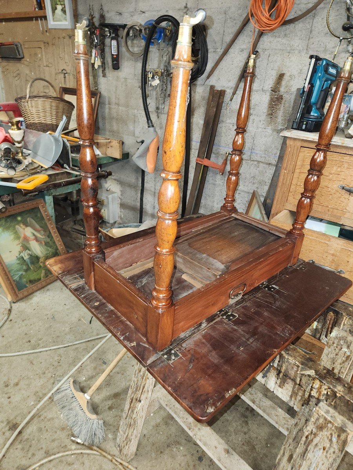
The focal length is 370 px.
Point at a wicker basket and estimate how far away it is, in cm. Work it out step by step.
Location: (44, 110)
Opposite edges: (14, 100), (70, 118)
Size in pixels = √((70 − 14)² + (118 − 100)²) = 59 px
Physical size ≈ 35.2 cm
Distance = focal length × physical size ÷ size in pixels = 370 × 35.2 ÷ 59 = 220.7 cm
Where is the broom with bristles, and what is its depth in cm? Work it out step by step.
Location: (83, 408)
Opposite edges: (77, 438), (122, 349)
Size in pixels = √((122 − 77)² + (438 − 349)²) = 100 px
Physical size ≈ 41.4 cm
Distance = focal length × physical size ÷ size in pixels = 370 × 41.4 ÷ 100 = 153.2 cm
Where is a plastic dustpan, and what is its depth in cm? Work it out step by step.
Location: (48, 147)
Opposite edges: (38, 164), (66, 117)
Size in pixels = √((66 − 38)² + (164 − 117)²) = 55 px
Physical size ≈ 31.0 cm
Distance = focal length × physical size ÷ size in pixels = 370 × 31.0 ÷ 55 = 208.5 cm
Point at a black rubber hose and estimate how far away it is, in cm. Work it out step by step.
Location: (145, 56)
Opposite edges: (147, 125), (162, 14)
Size in pixels = √((162 − 147)² + (125 − 14)²) = 112 px
Physical size ≈ 64.1 cm
Distance = focal length × physical size ÷ size in pixels = 370 × 64.1 ÷ 112 = 211.8 cm
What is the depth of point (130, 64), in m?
2.447
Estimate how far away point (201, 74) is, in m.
2.102
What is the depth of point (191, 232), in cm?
145.9
